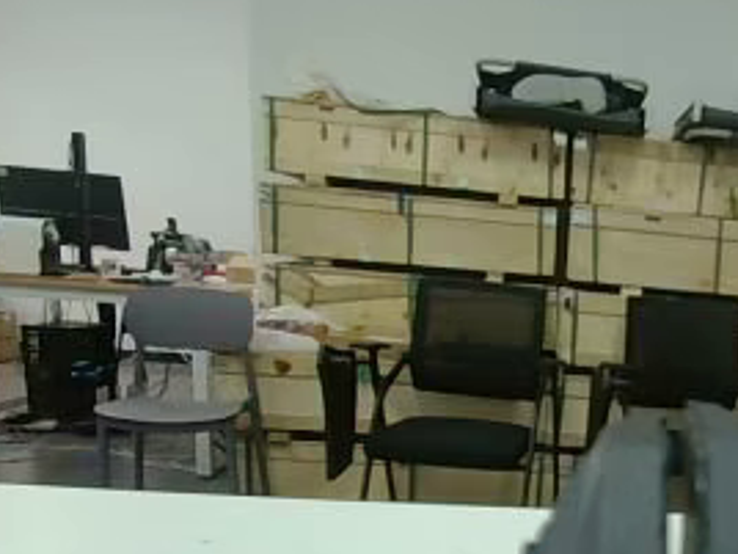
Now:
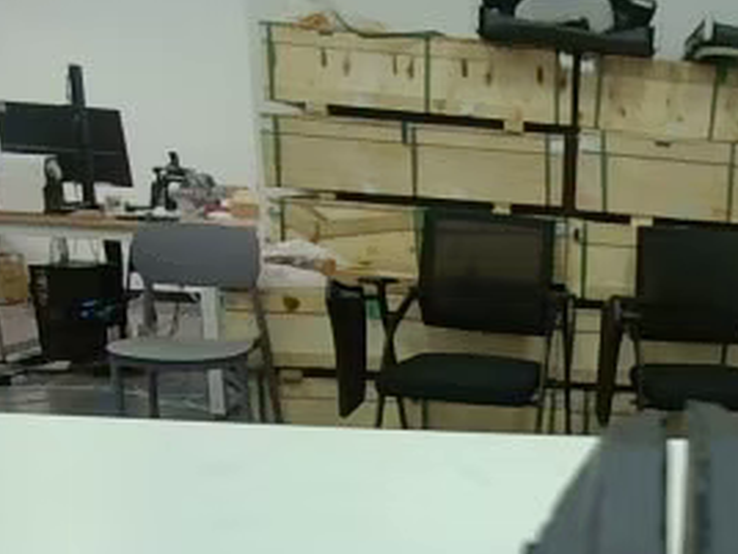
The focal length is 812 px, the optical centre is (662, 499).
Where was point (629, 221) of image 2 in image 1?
[619, 291]
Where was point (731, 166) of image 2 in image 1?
[719, 240]
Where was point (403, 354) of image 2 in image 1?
[393, 417]
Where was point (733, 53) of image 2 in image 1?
[721, 134]
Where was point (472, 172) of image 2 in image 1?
[466, 242]
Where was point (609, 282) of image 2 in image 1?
[599, 349]
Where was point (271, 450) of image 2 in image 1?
[260, 511]
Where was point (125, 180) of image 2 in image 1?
[122, 244]
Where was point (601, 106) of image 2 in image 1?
[593, 181]
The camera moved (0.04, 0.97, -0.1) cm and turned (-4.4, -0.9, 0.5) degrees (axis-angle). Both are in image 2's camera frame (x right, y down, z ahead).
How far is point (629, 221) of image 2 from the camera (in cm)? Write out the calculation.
Same point in image 1: (619, 291)
Lens distortion: small
Without the rotation = (619, 291) rotated by (4.4, 0.9, -0.5) degrees = (629, 224)
Disparity in y = 224 - 221 = 3 px, too small to triangulate
Depth ~ 290.9 cm
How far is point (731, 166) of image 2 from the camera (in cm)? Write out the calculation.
Same point in image 1: (719, 240)
Lens distortion: small
Without the rotation = (719, 240) rotated by (4.4, 0.9, -0.5) degrees = (731, 168)
Disparity in y = 168 - 166 = 2 px, too small to triangulate
Depth ~ 288.1 cm
